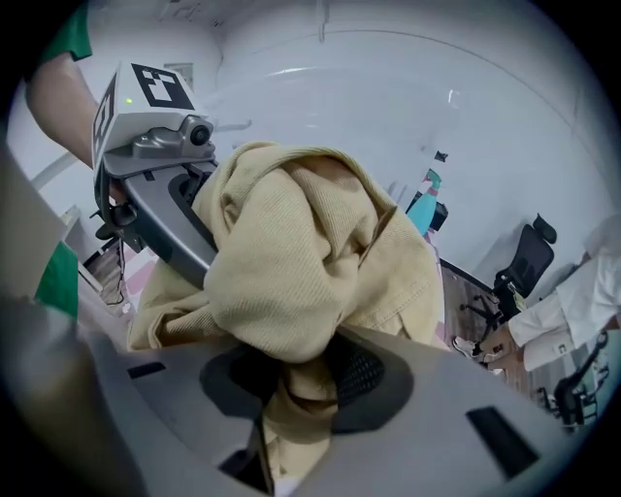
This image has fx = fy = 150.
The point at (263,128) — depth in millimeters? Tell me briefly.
I'd say 488 mm.
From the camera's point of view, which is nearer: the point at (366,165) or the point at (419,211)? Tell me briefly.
The point at (419,211).
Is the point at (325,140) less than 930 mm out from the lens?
Yes
